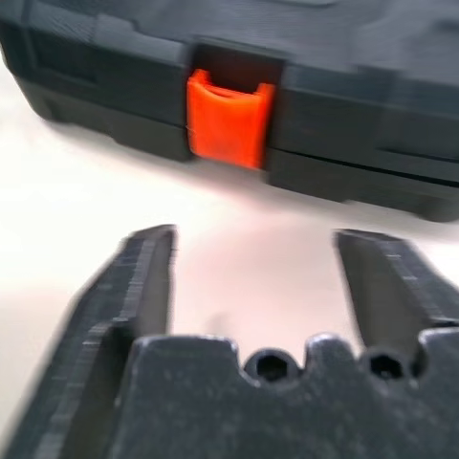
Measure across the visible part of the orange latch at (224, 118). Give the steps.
Real span: about 3.1 cm
Edges: (187, 113), (266, 125)
Span in the image = sqrt((266 - 187)^2 + (125 - 113)^2) = 80 px
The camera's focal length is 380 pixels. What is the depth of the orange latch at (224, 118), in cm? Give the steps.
Depth = focal length * real span / span in the image = 380 * 3.1 / 80 = 14.7 cm
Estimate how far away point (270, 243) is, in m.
0.160
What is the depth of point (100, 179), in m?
0.181
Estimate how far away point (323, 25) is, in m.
0.139
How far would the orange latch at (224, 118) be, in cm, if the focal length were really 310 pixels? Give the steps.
Depth = focal length * real span / span in the image = 310 * 3.1 / 80 = 12.0 cm
